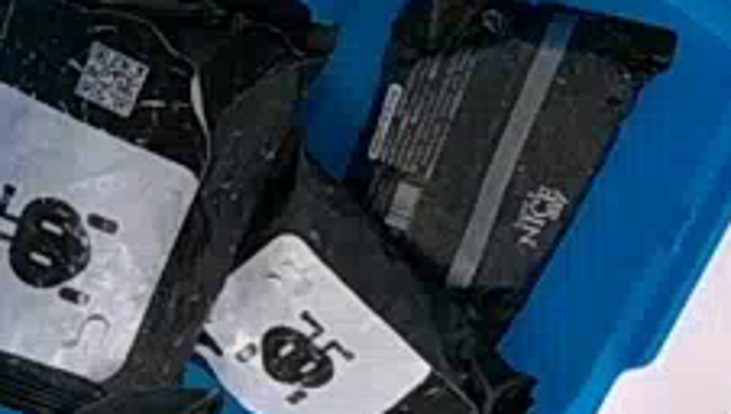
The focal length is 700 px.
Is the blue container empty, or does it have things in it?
It has things in it
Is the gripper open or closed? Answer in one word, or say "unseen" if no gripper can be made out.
Unseen
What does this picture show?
Several black packets, two with pale panels bearing a dark cartoon-like design, are lying in a blue container.
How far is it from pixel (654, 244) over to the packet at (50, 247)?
Approximately 17.3 cm.
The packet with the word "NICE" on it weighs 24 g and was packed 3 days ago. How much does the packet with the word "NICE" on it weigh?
It weighs 24 g.
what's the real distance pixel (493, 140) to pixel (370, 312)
Approximately 6.4 cm.
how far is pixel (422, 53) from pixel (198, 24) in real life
Approximately 6.5 cm.
